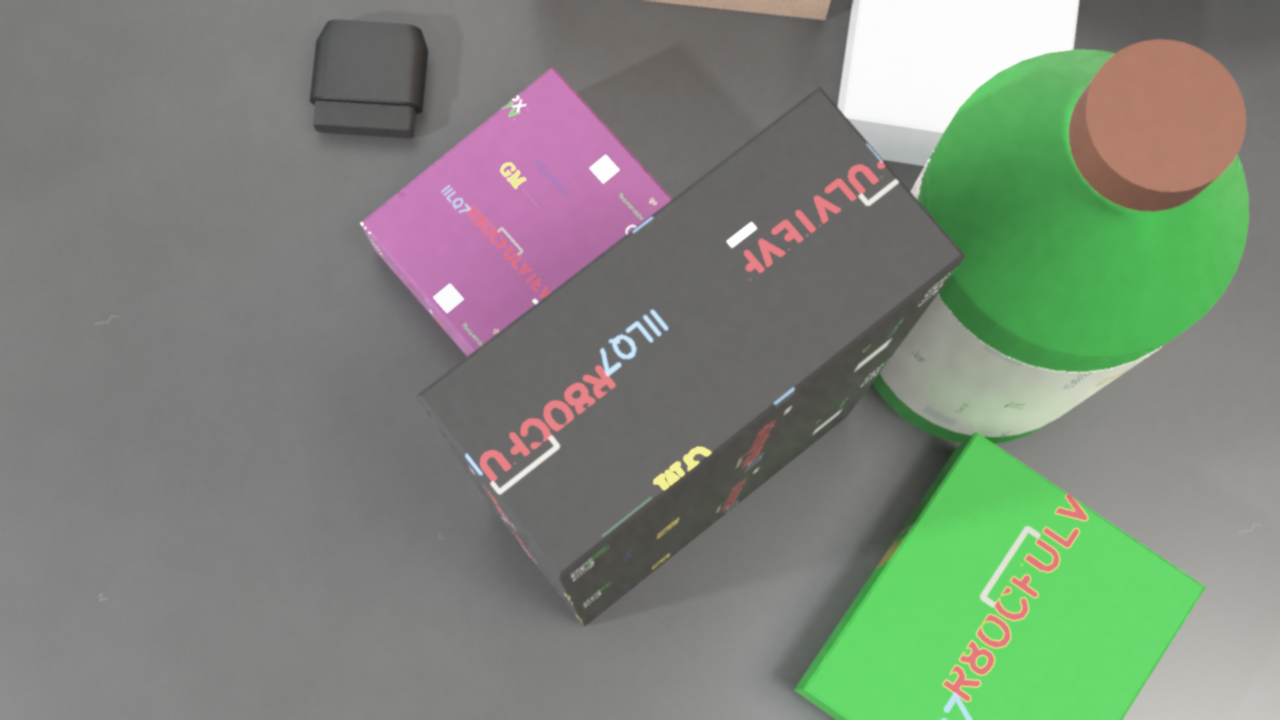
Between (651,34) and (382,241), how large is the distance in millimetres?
108

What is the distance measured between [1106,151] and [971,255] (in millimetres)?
52

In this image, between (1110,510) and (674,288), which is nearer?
(674,288)

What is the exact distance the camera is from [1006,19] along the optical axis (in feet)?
1.590

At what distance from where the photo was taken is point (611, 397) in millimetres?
313

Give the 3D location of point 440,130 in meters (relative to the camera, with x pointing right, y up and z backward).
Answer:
(-0.059, 0.068, -0.510)

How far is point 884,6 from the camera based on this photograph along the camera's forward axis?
0.485 meters

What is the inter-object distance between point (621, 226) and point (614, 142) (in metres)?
0.024

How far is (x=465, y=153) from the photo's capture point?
47.8 cm

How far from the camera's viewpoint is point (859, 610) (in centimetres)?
45.5

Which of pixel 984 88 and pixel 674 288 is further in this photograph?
pixel 984 88

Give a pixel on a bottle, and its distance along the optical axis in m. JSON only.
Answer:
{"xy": [1072, 233], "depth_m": 0.347}

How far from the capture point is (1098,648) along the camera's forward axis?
17.84 inches

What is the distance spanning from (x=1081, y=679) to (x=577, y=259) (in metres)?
0.174

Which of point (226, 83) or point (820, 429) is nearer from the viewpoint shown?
point (820, 429)

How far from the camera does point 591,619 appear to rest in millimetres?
473

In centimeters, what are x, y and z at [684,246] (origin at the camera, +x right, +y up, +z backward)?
(0.8, 2.1, -31.8)

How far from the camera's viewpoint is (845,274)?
1.042ft
